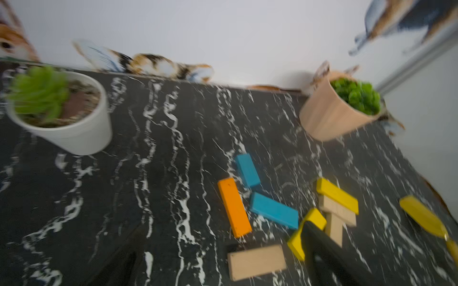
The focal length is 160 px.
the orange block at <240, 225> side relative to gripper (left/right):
Right
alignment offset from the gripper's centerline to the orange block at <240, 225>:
Right by 1.1 in, then down by 5.8 in
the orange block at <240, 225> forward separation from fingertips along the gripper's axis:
4.3 in
